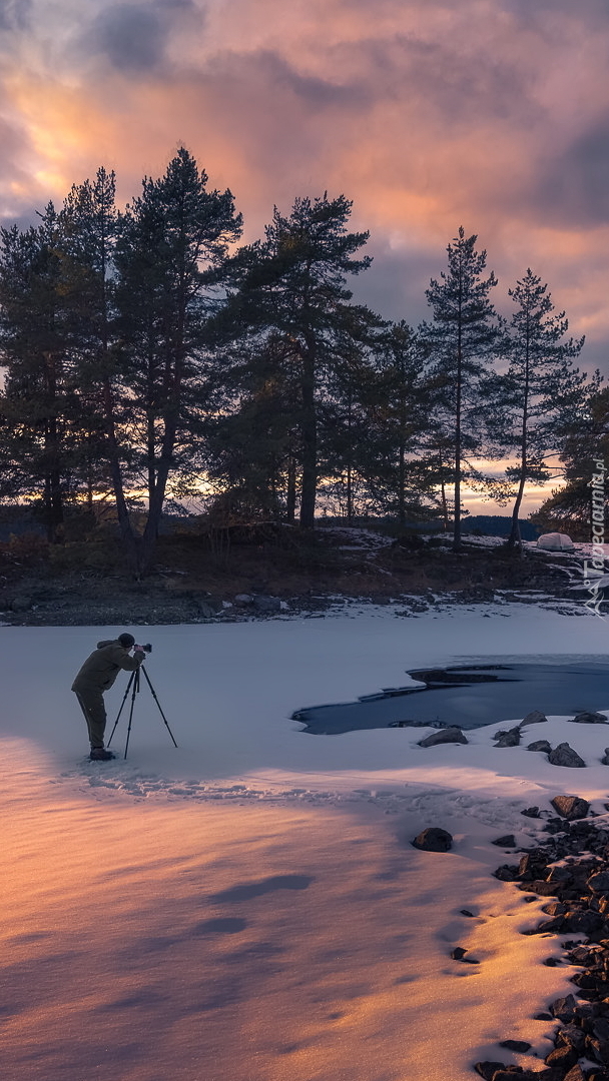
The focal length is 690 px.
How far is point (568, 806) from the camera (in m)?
6.613
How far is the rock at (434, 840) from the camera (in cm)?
596.1
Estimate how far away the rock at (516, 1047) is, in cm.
328.1
